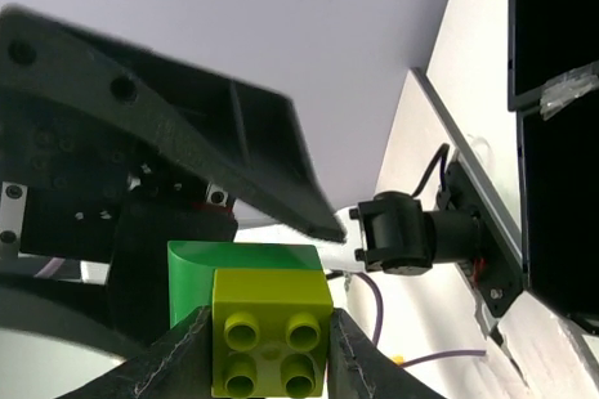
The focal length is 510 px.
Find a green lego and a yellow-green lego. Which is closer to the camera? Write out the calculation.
Green lego: pixel (195, 260), depth ≈ 15.7 cm
Yellow-green lego: pixel (272, 312), depth ≈ 13.3 cm
Comparison: 13.3 < 15.7
Closer to the camera: yellow-green lego
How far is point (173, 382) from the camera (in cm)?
9.3
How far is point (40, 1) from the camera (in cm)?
60.1
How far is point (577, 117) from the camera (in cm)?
36.2
